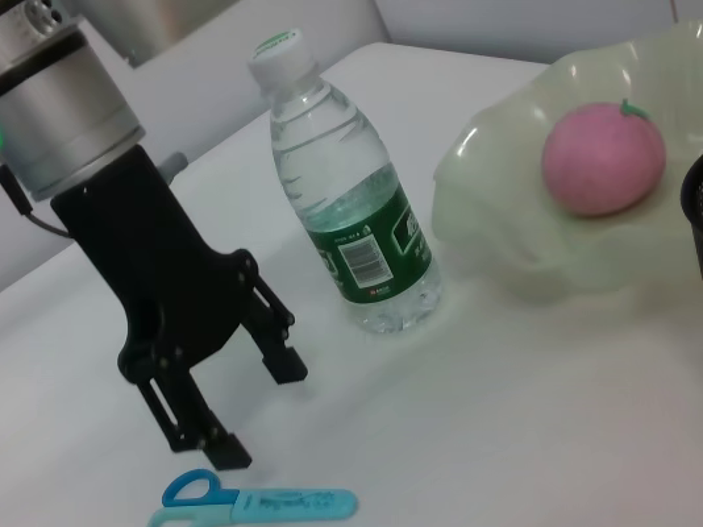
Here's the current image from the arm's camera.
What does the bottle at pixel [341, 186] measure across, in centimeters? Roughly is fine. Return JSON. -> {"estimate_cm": 6}
